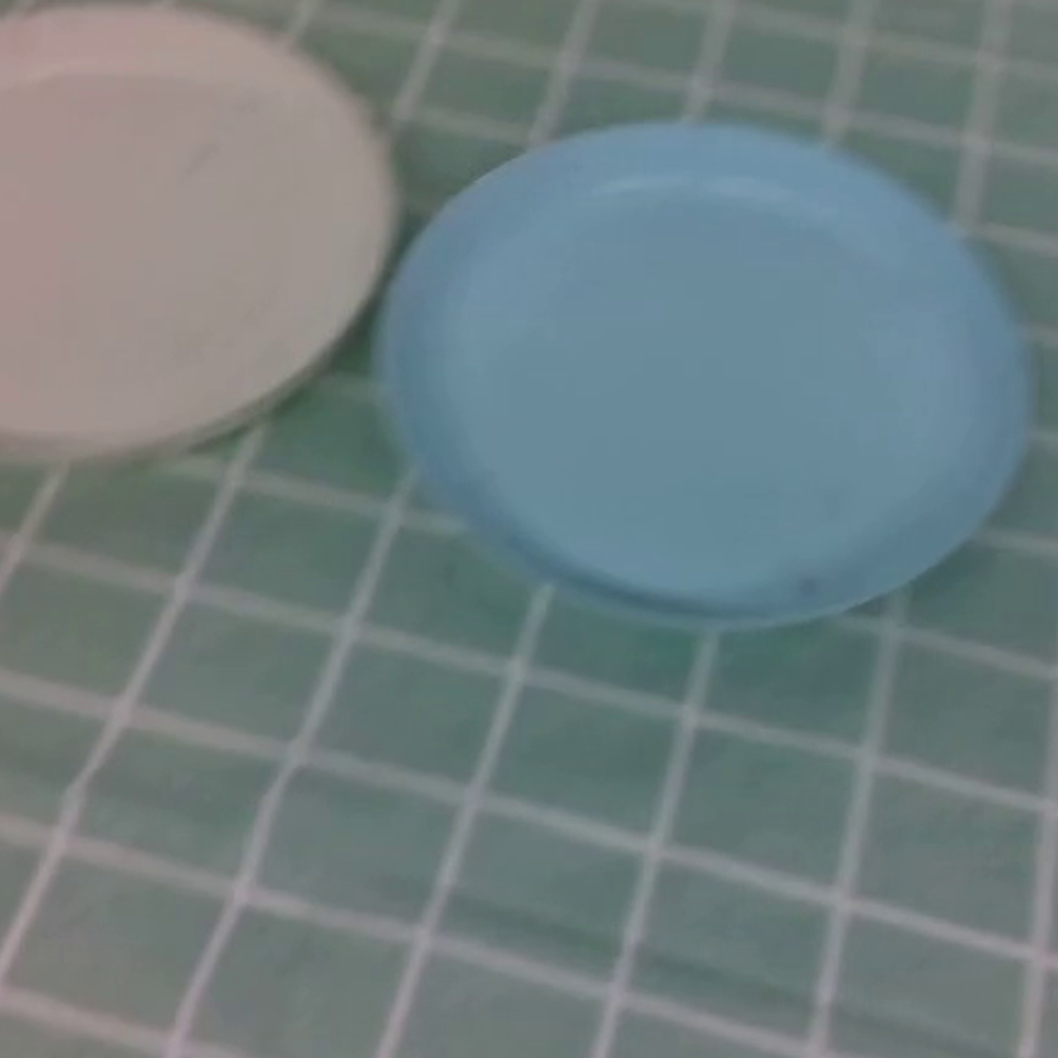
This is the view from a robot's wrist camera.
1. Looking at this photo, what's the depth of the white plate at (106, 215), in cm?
46.9cm
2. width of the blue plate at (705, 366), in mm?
199mm
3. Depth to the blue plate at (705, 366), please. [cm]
45.6cm
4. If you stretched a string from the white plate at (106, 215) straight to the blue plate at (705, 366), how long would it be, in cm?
19.5cm
